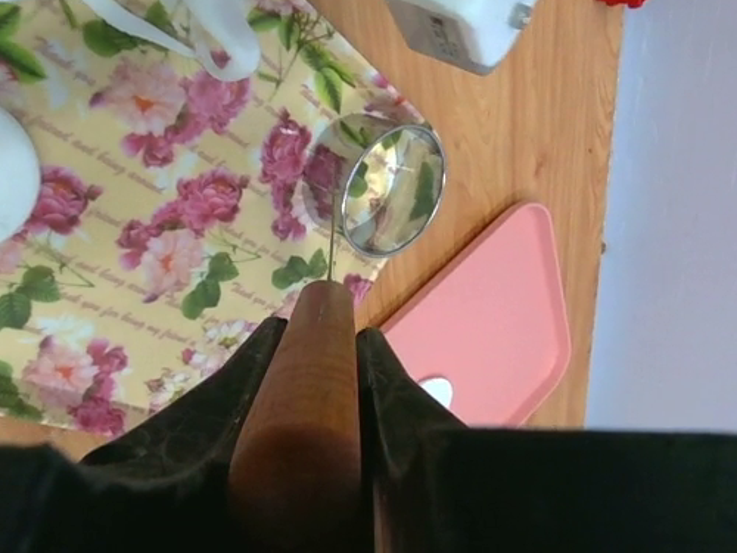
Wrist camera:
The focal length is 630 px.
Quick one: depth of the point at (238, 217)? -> Roughly 30.3cm from the viewpoint.
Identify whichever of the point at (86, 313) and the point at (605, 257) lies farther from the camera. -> The point at (605, 257) is the farther one.
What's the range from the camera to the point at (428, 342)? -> It's about 44.8cm away.
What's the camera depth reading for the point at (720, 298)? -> I'd estimate 52.1cm.
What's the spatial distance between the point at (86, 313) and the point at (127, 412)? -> Best guess: 6.2cm.
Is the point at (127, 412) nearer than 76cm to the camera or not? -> Yes
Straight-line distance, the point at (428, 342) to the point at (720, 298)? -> The distance is about 25.6cm.
